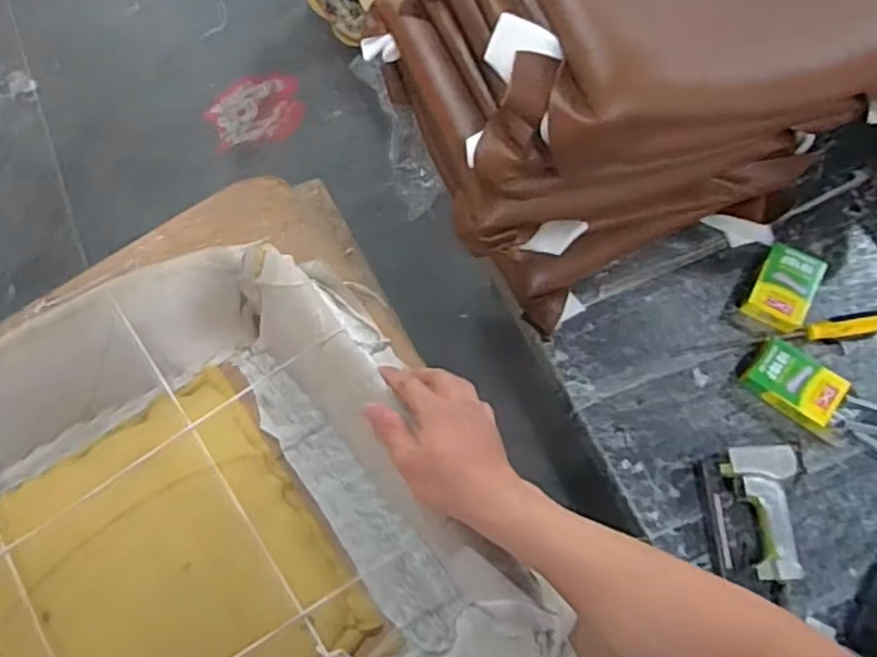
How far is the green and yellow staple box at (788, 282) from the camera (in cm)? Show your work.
Edge pixels: (799, 250), (767, 326)
Physical size ≈ 11.5 cm
Size in pixels = √((799 - 767)² + (326 - 250)²) = 82 px
Focal length ≈ 700 px
Depth = focal length × physical size / size in pixels = 700 × 11.5 / 82 = 98.2 cm
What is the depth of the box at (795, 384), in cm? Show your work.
Edge pixels: (751, 355), (838, 412)
Physical size ≈ 13.9 cm
Size in pixels = √((838 - 751)² + (412 - 355)²) = 104 px
Depth = focal length × physical size / size in pixels = 700 × 13.9 / 104 = 93.6 cm
